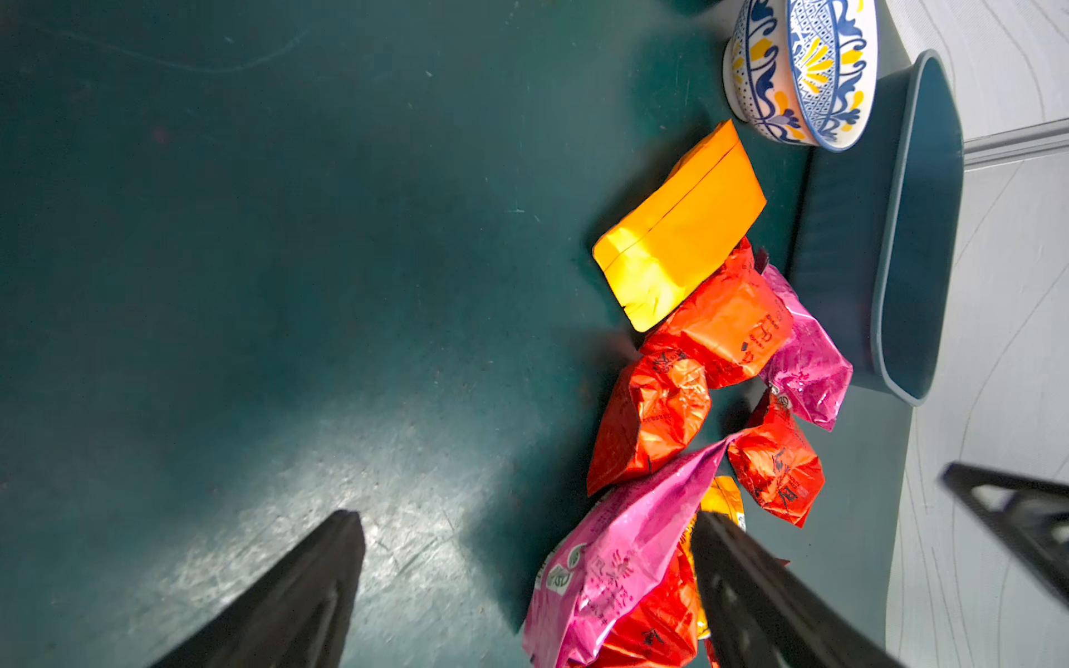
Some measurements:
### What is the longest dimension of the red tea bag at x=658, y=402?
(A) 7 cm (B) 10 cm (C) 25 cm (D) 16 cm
A

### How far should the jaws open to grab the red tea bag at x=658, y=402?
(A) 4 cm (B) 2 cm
A

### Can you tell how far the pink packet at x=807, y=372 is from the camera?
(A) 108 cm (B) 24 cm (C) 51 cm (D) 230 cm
B

